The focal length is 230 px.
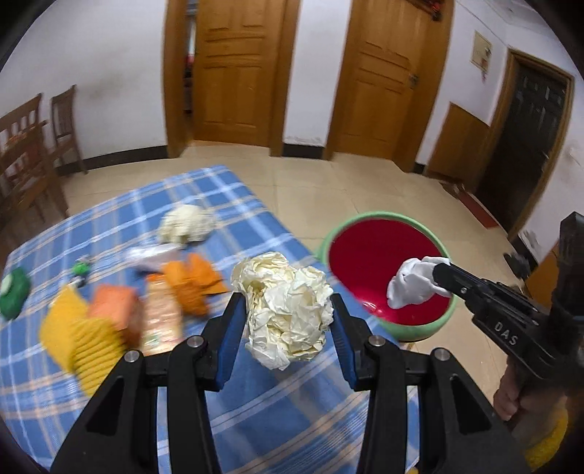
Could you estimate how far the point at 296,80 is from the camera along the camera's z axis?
4.416 feet

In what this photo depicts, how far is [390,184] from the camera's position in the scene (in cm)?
172.2

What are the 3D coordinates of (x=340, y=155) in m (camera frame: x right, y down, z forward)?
(0.489, -0.821, 2.001)

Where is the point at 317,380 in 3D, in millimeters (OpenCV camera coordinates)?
(24, 122, 169)

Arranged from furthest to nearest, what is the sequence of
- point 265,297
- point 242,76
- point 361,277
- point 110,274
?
1. point 242,76
2. point 361,277
3. point 110,274
4. point 265,297

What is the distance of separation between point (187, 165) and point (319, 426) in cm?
181.4

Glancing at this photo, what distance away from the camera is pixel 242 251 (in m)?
0.270

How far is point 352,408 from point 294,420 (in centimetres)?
5.1

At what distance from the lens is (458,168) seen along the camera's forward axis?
6.352 ft

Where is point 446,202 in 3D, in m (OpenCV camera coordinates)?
(1.476, -0.365, 1.717)

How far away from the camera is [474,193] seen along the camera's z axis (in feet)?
6.668

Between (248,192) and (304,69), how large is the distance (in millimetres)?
1496

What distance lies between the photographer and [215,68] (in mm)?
1436

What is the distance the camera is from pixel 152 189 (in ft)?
1.149

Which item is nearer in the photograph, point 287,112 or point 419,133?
point 287,112

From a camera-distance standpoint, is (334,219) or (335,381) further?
(334,219)

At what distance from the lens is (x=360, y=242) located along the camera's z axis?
430 mm

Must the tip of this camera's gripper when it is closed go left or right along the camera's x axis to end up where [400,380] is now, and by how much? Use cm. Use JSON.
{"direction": "right", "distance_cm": 3.5}

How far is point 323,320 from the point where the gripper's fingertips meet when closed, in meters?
0.031

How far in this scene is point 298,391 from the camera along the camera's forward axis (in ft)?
0.528

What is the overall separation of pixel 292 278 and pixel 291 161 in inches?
69.13

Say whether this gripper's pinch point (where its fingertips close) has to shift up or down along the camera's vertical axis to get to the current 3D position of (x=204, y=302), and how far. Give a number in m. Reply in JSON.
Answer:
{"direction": "down", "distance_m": 0.020}

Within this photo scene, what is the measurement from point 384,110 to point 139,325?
2309mm

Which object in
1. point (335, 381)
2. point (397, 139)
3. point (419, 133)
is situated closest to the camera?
point (335, 381)

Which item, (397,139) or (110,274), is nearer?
(110,274)

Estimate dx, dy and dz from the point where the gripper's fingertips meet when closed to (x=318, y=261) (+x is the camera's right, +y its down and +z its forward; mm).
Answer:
(35, -10, 141)

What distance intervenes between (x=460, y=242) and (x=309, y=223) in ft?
3.723
